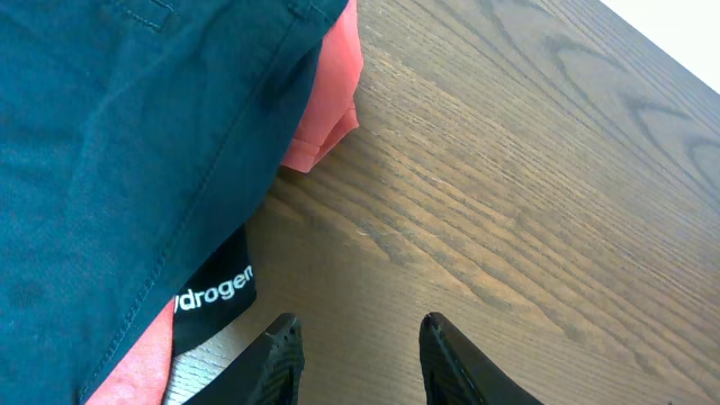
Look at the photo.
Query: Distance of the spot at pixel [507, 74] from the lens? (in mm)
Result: 316 millimeters
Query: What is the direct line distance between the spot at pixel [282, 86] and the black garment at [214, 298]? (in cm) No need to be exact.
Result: 12 centimeters
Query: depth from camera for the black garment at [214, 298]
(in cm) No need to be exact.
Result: 17 centimeters
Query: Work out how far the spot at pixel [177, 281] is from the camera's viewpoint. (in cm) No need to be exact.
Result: 16 centimeters
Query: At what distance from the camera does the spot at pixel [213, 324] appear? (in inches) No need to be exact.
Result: 7 inches
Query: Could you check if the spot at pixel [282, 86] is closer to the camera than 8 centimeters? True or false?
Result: false
